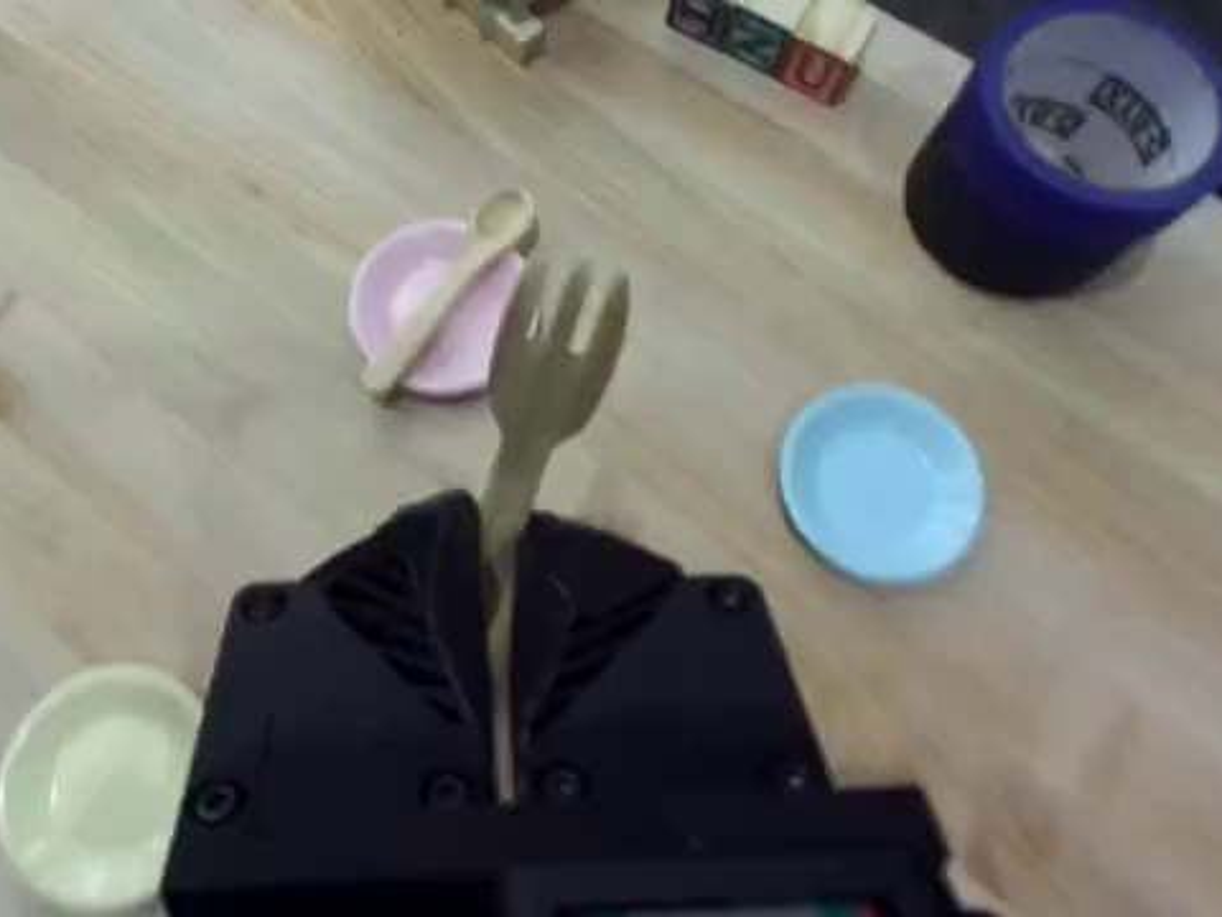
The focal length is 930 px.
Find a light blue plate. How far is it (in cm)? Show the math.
Position in the image: (882, 480)
Edge pixels: (777, 483), (983, 483)
Apparent size = 983 - 777 = 206 px
Real size ≈ 8.1 cm
Distance from the camera = focal length * real size / apparent size = 930 * 8.1 / 206 = 36.6 cm
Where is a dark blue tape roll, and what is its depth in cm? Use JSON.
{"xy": [1073, 141], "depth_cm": 40.4}
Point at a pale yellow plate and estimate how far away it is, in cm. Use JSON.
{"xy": [103, 780], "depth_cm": 33.3}
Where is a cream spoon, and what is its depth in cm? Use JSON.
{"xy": [451, 291], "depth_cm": 38.8}
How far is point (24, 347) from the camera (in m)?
0.392
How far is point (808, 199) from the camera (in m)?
0.418
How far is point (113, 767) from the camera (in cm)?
33.4
